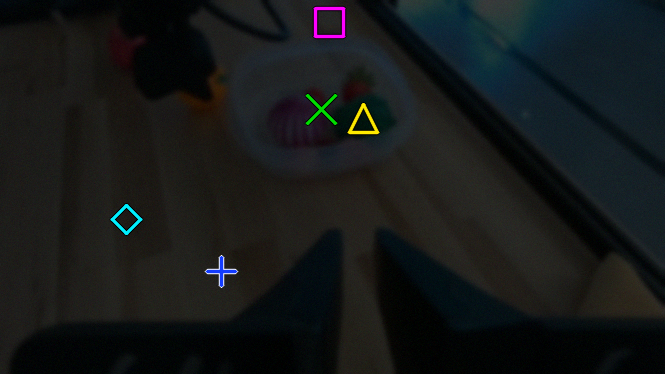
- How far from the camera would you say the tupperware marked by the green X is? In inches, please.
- Approx. 14.1 in
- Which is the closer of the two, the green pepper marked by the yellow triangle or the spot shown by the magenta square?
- The green pepper marked by the yellow triangle
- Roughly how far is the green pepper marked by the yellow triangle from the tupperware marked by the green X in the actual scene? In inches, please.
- Approx. 1.7 in
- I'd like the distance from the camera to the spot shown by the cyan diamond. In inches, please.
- Approx. 12.7 in
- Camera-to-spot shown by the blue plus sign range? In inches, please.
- Approx. 11.6 in
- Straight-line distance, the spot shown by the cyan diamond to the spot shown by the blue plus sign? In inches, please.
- Approx. 4.1 in
